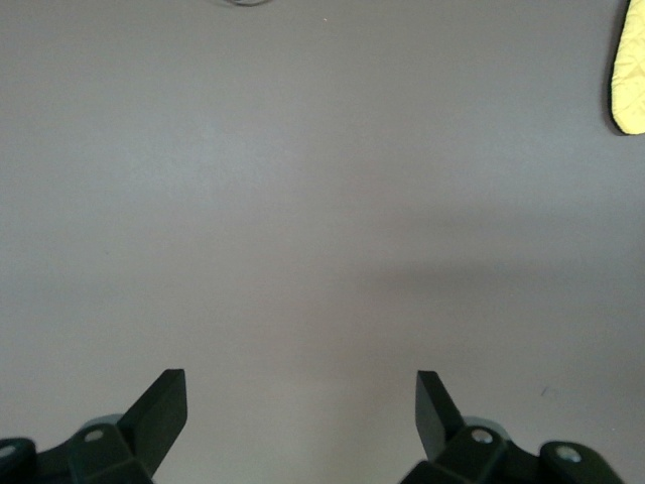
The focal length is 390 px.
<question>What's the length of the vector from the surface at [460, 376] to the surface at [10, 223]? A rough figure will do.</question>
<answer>77cm</answer>
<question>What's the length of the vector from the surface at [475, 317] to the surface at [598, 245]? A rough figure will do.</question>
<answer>22cm</answer>
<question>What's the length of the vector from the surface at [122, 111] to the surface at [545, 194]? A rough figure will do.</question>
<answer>66cm</answer>
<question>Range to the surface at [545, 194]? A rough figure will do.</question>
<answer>Maybe 60cm.</answer>
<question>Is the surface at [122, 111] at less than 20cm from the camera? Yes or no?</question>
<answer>No</answer>
